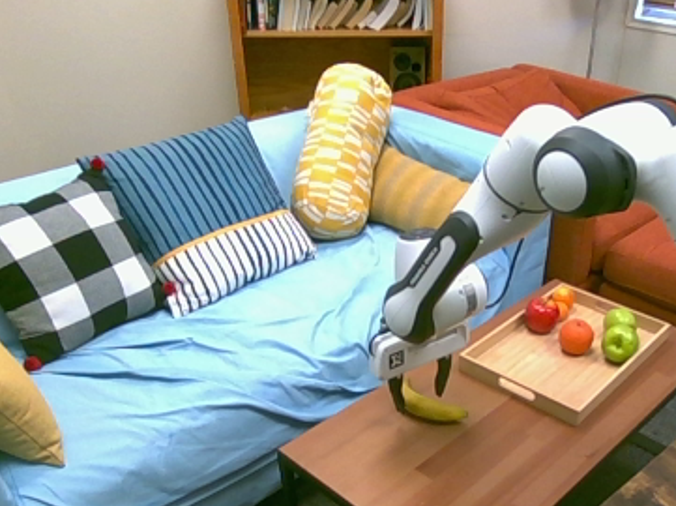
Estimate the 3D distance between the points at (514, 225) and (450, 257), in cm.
9.9
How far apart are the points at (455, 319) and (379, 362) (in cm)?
18.6
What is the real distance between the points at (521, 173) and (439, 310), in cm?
26.0
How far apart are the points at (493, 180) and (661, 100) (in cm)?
22.9
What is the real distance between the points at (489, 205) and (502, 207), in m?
0.019
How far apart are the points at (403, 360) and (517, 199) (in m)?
0.431
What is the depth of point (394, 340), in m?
1.283
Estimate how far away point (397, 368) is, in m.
1.313
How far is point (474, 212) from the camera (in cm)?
100.7
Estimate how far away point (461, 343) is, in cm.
138.0
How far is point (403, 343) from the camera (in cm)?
129.4
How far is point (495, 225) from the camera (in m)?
1.003
